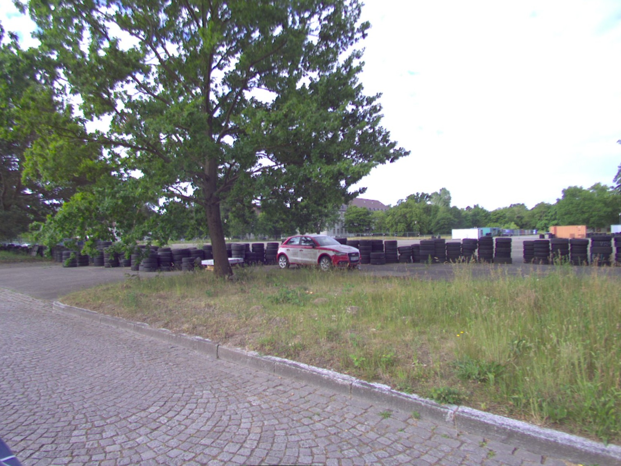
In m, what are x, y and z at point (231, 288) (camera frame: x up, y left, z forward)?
(-1.34, 1.95, 9.51)

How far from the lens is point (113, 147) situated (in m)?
10.2

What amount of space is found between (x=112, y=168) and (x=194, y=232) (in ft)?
11.7

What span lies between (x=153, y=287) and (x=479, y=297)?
276 inches

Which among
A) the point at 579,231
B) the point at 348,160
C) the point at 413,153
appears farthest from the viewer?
the point at 579,231

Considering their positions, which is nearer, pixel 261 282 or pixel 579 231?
pixel 261 282

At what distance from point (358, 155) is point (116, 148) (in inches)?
257

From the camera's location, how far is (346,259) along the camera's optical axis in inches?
586

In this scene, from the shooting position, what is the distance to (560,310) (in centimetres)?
504

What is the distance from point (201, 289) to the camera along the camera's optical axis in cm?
912

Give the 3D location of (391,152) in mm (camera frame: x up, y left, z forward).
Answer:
(1919, -1978, 9693)

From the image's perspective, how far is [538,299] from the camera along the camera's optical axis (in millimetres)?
5185

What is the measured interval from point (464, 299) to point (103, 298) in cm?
749

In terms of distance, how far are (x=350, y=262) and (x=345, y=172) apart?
7.44m

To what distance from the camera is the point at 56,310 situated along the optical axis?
792 centimetres

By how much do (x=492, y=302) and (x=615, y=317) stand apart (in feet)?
4.62

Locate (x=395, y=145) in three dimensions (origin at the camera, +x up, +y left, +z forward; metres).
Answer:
(2.08, -2.07, 9.62)

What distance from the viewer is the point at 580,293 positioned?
580 cm

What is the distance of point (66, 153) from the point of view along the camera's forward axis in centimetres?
1002

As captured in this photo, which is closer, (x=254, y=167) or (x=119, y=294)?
(x=119, y=294)

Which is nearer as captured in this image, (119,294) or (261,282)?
(119,294)

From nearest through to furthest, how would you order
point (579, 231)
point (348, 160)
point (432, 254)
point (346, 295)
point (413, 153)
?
1. point (346, 295)
2. point (348, 160)
3. point (413, 153)
4. point (432, 254)
5. point (579, 231)

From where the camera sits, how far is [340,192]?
8636 mm
